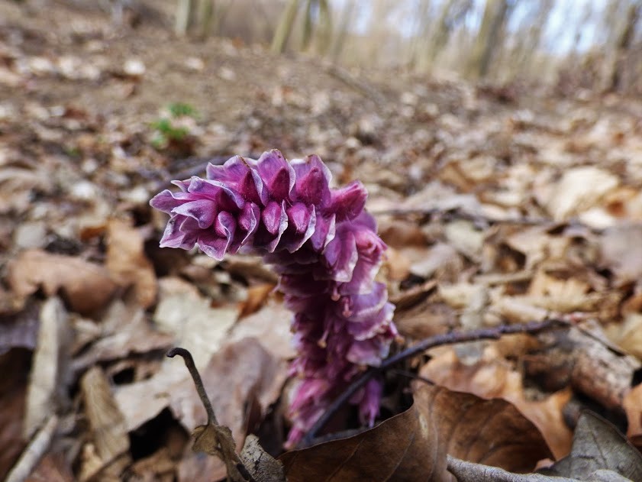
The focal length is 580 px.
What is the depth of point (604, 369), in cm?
21.5
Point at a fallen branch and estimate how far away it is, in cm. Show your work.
Location: (421, 348)
Edges: (298, 447), (566, 321)
Size in pixels = sqrt((566 - 298)**2 + (447 - 321)**2) = 296 px
Real size ~ 10.6 cm
Depth = focal length * real size / size in pixels = 580 * 10.6 / 296 = 20.8 cm
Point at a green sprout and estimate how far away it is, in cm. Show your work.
Location: (170, 127)
Edges: (154, 147), (188, 104)
Size in pixels = sqrt((188 - 154)**2 + (147 - 104)**2) = 55 px
Real size ~ 5.3 cm
Depth = focal length * real size / size in pixels = 580 * 5.3 / 55 = 55.9 cm
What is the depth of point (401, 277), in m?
0.289
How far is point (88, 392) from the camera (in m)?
0.251
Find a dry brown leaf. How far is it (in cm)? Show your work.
Location: (502, 388)
Edges: (437, 356), (571, 434)
Size in pixels = sqrt((571 - 437)**2 + (434 - 356)**2) = 155 px
Real size ~ 5.7 cm
Depth = focal length * real size / size in pixels = 580 * 5.7 / 155 = 21.3 cm
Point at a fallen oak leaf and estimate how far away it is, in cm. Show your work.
Location: (62, 278)
Edges: (9, 266), (113, 292)
Size in pixels = sqrt((113 - 9)**2 + (292 - 266)**2) = 107 px
Real size ~ 5.5 cm
Depth = focal length * real size / size in pixels = 580 * 5.5 / 107 = 29.8 cm
